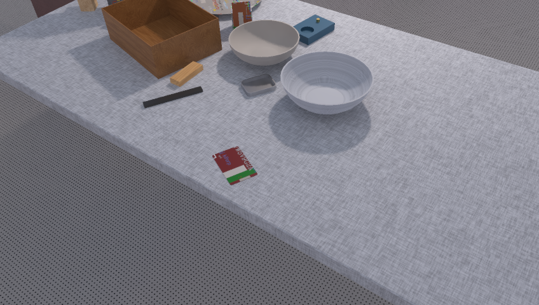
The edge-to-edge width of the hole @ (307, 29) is 1.3 inches.
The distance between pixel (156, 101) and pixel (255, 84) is 8.5 inches.
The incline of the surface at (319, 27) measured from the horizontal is 1 deg.
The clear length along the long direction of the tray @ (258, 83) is 2.6 inches.
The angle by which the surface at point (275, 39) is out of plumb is 52 deg.
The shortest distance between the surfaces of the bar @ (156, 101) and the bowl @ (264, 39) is 4.4 inches.
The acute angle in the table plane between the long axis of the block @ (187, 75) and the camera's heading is 37 deg.
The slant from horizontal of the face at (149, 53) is 89 deg.
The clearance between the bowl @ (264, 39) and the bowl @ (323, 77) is 1.6 inches.
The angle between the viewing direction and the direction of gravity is 46 deg.
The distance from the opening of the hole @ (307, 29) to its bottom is 0.4 inches.
